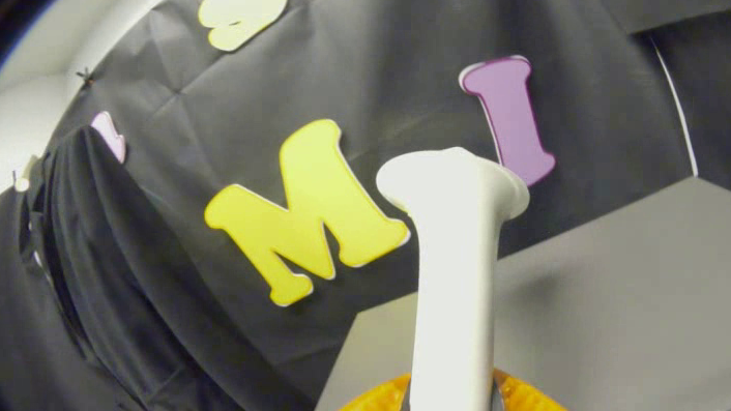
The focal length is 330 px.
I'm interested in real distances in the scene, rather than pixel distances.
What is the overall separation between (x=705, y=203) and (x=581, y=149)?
28.9 cm

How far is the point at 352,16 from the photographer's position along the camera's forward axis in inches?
20.81

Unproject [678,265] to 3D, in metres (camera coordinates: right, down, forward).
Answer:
(0.281, 0.056, 0.199)

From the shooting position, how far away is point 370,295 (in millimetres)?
672

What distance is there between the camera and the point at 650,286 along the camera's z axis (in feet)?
0.667

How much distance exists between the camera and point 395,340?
37.4cm

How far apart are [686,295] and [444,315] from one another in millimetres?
230

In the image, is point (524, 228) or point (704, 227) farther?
point (524, 228)

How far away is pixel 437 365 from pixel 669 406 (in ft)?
0.545

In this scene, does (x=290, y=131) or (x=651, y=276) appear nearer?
(x=651, y=276)

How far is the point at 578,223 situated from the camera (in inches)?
21.73

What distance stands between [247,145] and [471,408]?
65.1 cm

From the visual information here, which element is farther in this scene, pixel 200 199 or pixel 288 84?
pixel 200 199

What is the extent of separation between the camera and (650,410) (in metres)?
0.105

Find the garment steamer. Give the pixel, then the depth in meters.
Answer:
[456,298], 0.124 meters

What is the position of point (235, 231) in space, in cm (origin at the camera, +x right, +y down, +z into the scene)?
(-28.3, 5.4, 67.7)

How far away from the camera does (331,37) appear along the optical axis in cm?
55.0

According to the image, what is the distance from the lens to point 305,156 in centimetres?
61.9
